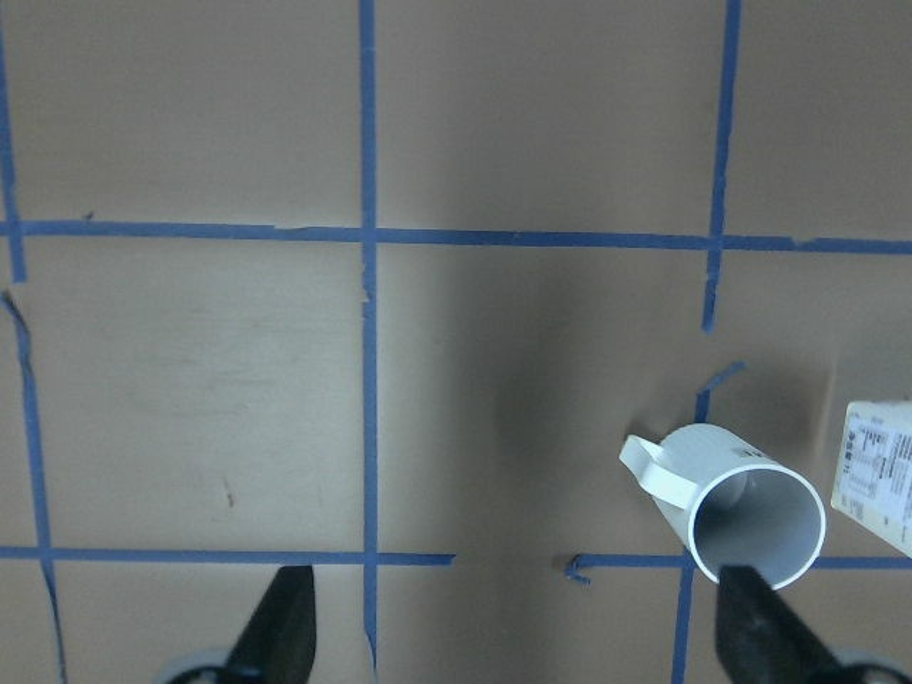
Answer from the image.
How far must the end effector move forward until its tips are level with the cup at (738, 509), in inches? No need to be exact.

12 in in the pointing direction.

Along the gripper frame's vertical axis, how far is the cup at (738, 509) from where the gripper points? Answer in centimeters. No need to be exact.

Shift 10 cm down.

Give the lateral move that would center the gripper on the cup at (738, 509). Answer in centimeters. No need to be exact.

Something like 19 cm to the right.

